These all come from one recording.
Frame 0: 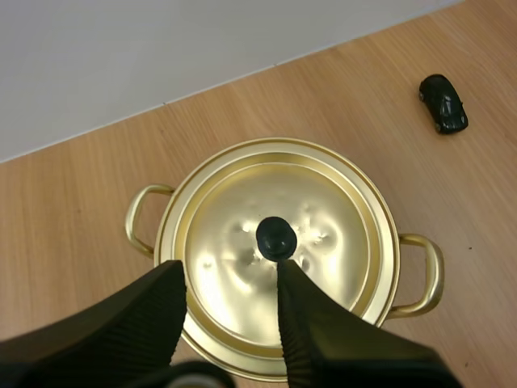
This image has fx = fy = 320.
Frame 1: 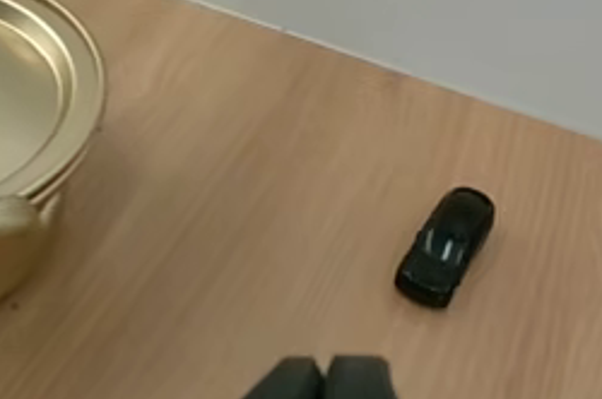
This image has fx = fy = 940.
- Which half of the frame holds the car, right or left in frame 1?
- right
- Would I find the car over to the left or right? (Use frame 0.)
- right
